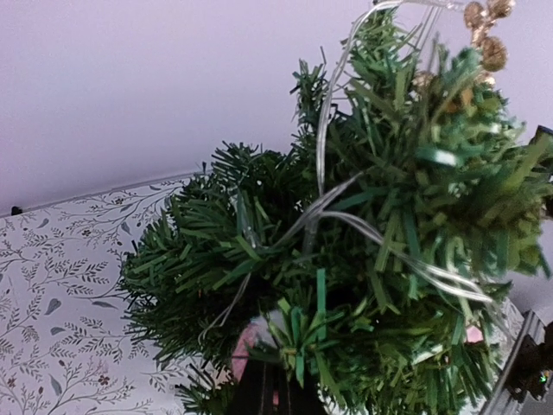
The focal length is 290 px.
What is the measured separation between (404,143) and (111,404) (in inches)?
15.80

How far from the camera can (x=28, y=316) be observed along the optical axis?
0.30 m

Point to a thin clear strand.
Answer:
(324, 130)

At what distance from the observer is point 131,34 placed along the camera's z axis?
361 millimetres

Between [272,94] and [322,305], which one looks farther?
[272,94]

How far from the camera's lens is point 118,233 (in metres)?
0.45

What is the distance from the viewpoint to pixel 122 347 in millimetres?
325

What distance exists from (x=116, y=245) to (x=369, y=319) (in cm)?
45.6

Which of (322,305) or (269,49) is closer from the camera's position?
(322,305)

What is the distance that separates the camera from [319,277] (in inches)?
3.29

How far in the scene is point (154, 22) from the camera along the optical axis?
0.37 meters

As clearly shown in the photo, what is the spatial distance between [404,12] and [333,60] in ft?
0.87

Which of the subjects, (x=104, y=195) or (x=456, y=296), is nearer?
(x=456, y=296)

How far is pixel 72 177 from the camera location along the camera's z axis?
1.519 ft

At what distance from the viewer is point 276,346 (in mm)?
86

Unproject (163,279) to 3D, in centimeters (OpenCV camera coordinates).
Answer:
(-4.9, 3.3, 12.1)

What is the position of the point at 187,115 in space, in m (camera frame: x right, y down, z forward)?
(-0.163, -0.167, 0.526)

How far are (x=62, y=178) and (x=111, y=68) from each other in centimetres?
22.7
